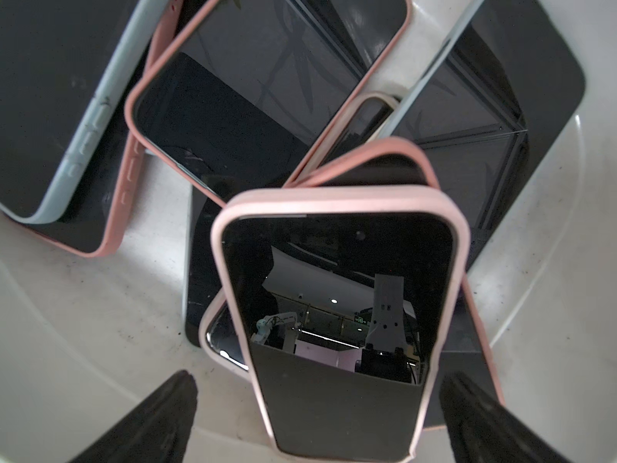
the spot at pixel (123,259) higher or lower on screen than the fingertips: Higher.
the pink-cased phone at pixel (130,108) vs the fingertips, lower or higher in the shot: Higher.
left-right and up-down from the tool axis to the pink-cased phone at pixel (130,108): 8.1 cm to the left, 8.3 cm up.
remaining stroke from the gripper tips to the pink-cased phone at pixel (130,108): 5.7 cm.
